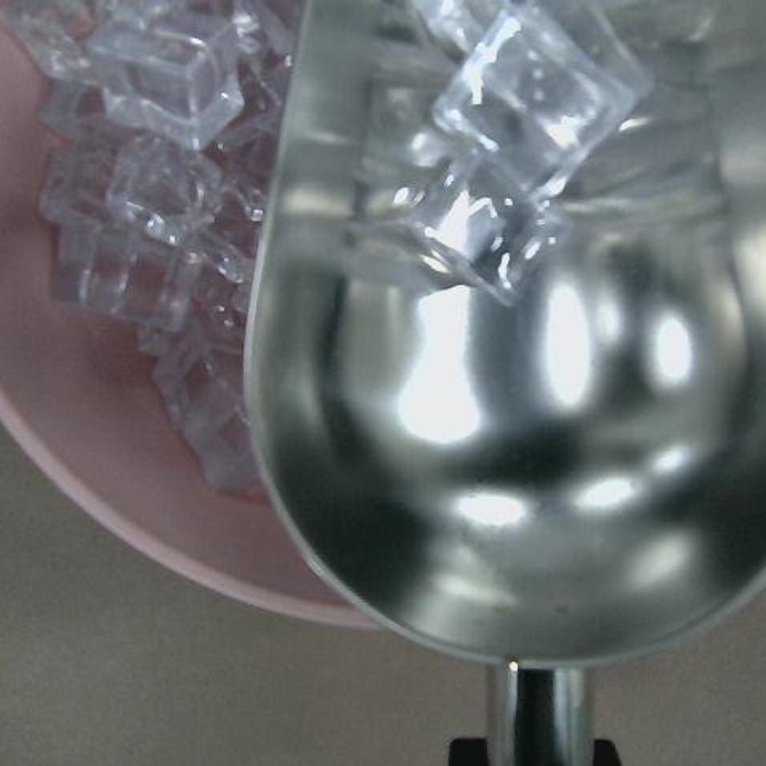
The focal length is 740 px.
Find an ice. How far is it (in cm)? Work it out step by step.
Pixel: (170, 84)
Edges: (103, 88), (236, 75)
Size in the image = √((236 - 103)² + (88 - 75)²) = 134 px
True size ≈ 3.1 cm
Depth = focal length · true size / size in the image = 740 · 3.1 / 134 = 17.1 cm
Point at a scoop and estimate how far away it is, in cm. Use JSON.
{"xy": [548, 481], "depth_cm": 13.7}
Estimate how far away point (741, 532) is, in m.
0.126
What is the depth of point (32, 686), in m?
0.242
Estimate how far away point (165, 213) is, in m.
0.182
